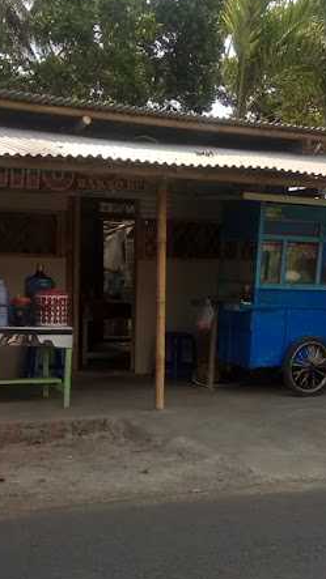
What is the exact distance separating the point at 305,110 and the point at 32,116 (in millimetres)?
6740

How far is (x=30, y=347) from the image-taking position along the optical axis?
996 centimetres

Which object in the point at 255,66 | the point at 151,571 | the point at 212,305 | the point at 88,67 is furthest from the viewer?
the point at 88,67

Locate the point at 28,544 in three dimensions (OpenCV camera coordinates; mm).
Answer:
(-771, 1454, 5360)

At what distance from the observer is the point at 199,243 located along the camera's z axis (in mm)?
12115

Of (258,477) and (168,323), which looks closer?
(258,477)

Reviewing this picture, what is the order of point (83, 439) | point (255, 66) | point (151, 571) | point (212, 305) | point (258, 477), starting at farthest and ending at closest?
point (255, 66), point (212, 305), point (83, 439), point (258, 477), point (151, 571)

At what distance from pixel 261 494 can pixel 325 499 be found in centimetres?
47

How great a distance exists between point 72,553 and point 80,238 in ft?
23.6

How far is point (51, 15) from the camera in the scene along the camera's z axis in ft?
63.7

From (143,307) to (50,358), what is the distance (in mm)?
1611

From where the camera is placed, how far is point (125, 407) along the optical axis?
959cm

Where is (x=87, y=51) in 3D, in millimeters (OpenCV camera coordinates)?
(-1461, -4563, 19055)

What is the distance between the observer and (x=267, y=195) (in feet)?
35.2

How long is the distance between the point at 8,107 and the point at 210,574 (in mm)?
6484

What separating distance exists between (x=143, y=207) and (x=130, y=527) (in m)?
6.39

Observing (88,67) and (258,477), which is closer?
(258,477)

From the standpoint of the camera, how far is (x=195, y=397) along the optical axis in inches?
411

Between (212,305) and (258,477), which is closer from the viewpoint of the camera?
(258,477)

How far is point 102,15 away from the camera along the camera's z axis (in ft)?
62.4

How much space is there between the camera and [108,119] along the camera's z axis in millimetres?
10618

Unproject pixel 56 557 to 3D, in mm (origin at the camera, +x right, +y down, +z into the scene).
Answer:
(-578, 1457, 5102)

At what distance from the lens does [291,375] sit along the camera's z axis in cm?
1071
